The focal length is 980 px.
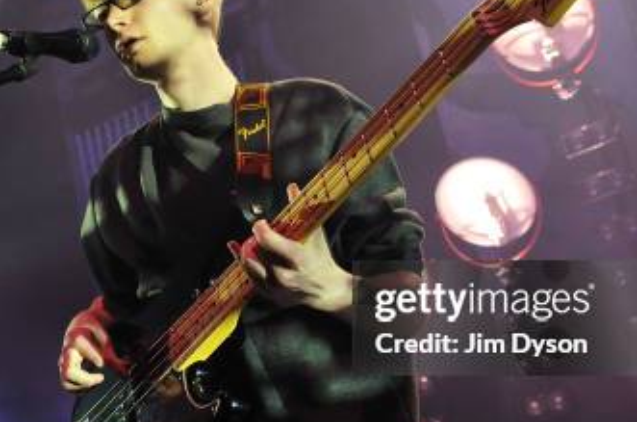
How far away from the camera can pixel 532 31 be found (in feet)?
13.3

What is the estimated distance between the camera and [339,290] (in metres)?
2.78

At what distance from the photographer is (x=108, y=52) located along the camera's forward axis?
15.7 feet

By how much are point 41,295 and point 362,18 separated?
7.18ft

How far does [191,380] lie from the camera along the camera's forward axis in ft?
8.84

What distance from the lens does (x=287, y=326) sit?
9.43 ft

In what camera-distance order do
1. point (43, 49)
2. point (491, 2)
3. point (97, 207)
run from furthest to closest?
point (97, 207)
point (491, 2)
point (43, 49)

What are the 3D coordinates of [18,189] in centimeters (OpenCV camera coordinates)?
(-160, -11, 509)

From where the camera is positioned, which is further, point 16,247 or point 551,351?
point 16,247

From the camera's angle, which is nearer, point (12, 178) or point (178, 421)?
point (178, 421)

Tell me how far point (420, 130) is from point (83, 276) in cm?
188

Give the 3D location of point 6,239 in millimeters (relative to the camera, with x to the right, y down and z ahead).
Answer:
(-1660, 155, 5095)

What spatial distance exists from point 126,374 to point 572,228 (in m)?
1.94

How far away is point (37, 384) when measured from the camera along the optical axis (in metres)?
4.90

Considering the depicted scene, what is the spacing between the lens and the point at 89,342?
3156 millimetres

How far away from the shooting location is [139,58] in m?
3.32

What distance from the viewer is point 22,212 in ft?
16.6

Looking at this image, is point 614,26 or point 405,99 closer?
point 405,99

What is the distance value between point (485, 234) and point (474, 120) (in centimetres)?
48

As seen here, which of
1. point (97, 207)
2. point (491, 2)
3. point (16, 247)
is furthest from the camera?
point (16, 247)

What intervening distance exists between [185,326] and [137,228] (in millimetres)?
581

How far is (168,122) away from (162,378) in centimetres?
97

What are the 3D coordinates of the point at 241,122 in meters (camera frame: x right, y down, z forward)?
(-0.25, -0.28, 3.10)
